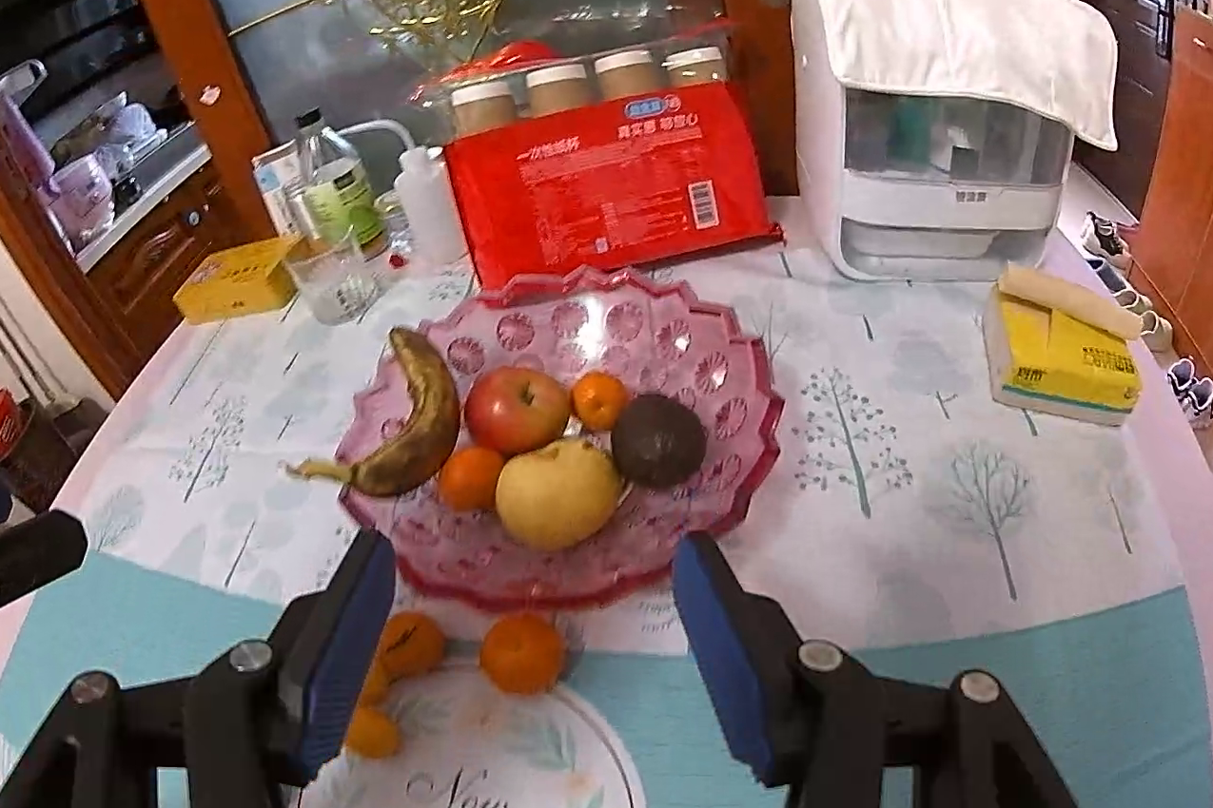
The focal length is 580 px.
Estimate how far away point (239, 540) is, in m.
0.415
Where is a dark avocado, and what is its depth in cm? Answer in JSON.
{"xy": [655, 440], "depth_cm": 32.0}
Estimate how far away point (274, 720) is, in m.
0.064
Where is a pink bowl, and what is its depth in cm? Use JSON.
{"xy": [623, 324], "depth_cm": 43.1}
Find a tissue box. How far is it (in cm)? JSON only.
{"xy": [237, 281], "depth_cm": 64.3}
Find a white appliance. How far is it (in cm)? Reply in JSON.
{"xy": [950, 80], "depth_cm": 28.7}
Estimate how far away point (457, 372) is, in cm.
43.6
